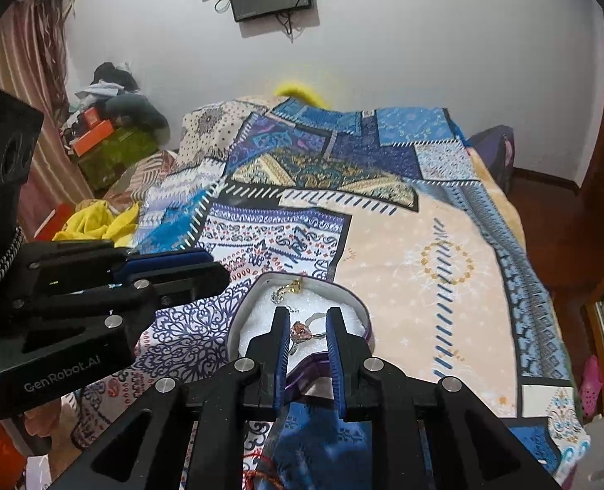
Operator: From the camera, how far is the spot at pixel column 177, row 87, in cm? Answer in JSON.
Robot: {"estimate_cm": 125.1}
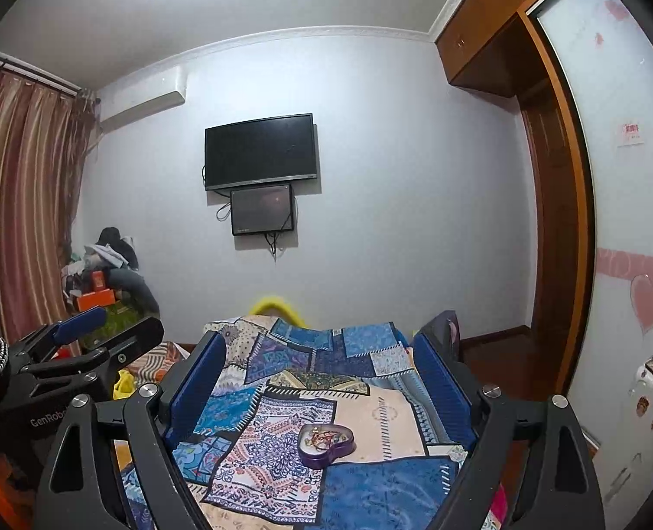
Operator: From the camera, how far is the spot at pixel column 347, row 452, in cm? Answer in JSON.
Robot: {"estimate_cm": 37.6}
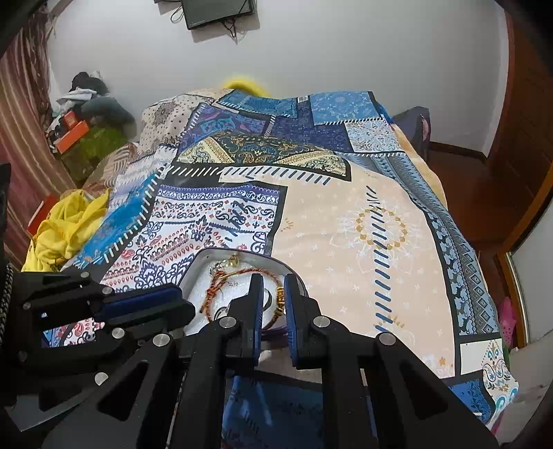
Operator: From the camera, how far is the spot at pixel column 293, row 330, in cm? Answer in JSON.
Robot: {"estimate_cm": 7.5}
